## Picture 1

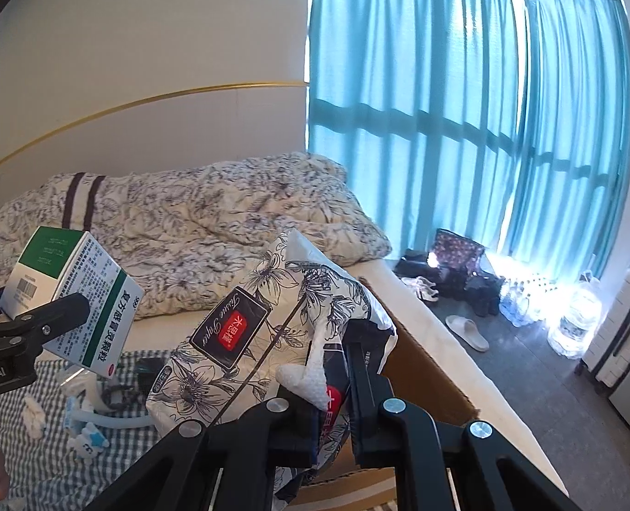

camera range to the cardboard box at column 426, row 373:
0.3 m
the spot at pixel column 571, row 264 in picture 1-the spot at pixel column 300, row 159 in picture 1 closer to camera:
the spot at pixel column 300, row 159 in picture 1
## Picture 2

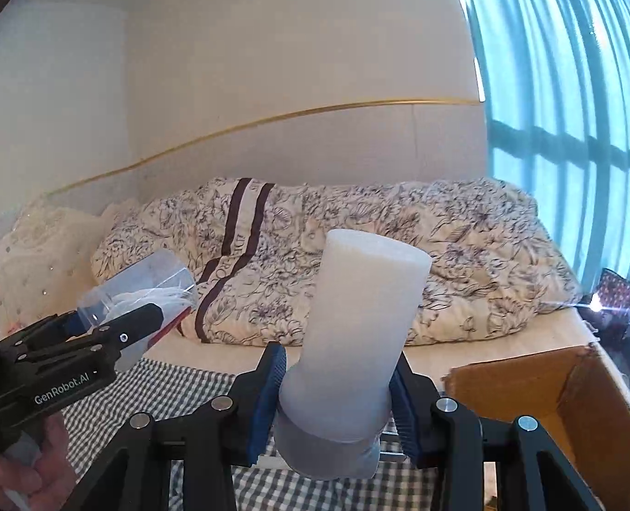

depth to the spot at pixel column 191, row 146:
1.4 m
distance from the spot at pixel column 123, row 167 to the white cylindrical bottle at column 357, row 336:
2.0 m
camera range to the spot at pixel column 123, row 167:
1.5 m
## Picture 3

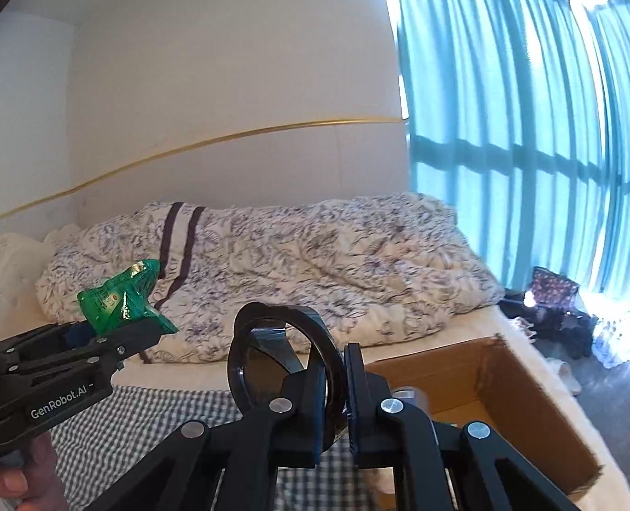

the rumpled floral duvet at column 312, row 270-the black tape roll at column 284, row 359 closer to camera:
the black tape roll
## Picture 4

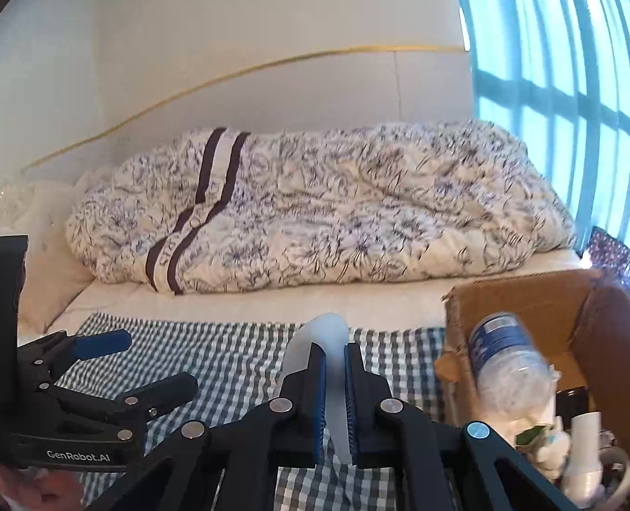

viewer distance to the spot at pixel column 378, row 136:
0.8 m
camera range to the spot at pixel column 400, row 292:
0.5 m
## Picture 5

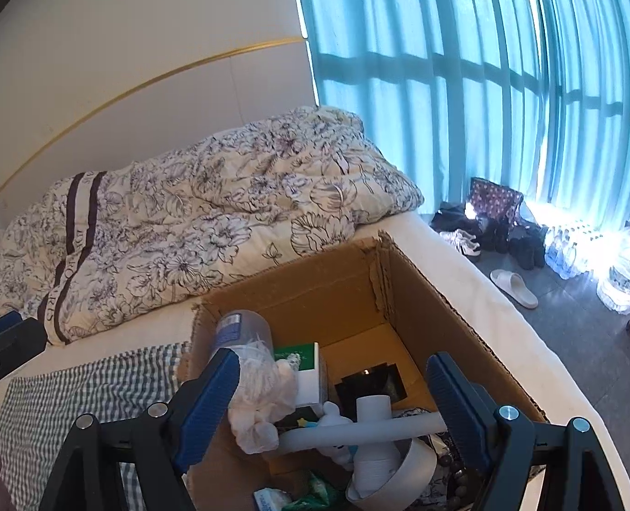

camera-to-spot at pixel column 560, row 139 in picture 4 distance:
0.9 m
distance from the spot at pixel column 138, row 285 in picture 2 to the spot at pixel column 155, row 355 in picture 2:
0.6 m
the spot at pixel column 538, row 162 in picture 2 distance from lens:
1.0 m
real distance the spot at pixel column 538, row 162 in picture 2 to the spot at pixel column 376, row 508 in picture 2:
1.5 m
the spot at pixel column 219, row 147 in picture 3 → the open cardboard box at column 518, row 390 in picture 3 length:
1.4 m
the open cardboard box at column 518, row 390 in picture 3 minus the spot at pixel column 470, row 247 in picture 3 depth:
-0.4 m
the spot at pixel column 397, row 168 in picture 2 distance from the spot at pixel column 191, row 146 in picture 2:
1.1 m
